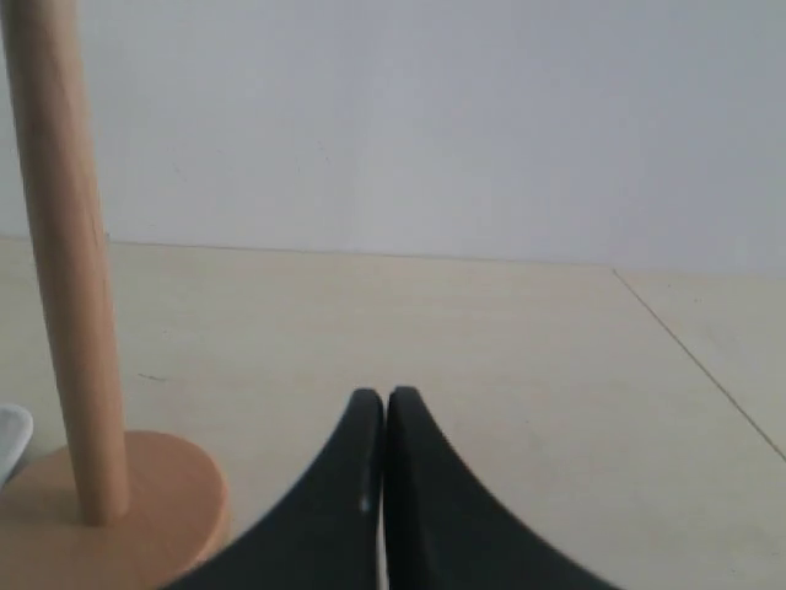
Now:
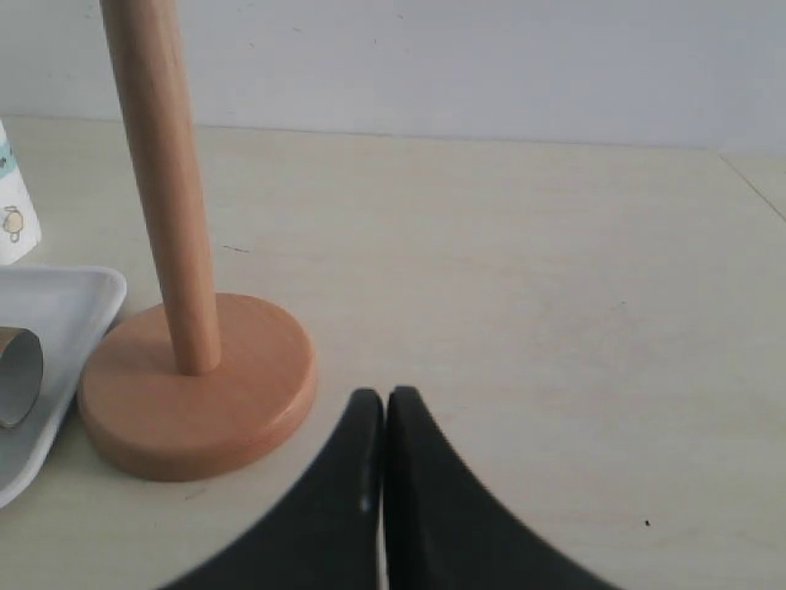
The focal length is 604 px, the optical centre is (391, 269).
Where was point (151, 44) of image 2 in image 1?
[71, 221]
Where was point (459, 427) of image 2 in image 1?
hidden
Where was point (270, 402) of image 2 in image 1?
[179, 551]
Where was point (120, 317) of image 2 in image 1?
[24, 462]
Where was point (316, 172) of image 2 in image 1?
[235, 292]
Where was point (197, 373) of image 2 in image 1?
[102, 521]
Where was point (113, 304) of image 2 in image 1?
[17, 446]
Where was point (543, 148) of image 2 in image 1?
[452, 264]
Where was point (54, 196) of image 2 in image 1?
out of view
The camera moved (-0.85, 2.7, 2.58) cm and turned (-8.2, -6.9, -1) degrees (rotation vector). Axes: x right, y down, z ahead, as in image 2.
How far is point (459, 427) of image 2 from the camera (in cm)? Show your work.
Match in image 1: hidden, so can't triangulate
Estimated depth ~ 33.9 cm
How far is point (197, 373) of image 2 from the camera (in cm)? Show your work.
Match in image 1: (102, 521)
Lens distortion: small
With the camera's turn undone = (102, 521) rotated by (8.2, 6.9, 1) degrees = (194, 411)
Shift in y = 411 - 373 = 38 px
Pixels from centre = 411 - 269 = 142 px
Depth = (focal length * move down - pixels from centre * move ahead) / shift = (604 * 2.7 - 142 * 2.58) / 38 = (1630.8 - 366.36) / 38 = 1264.44 / 38 = 33.3 cm
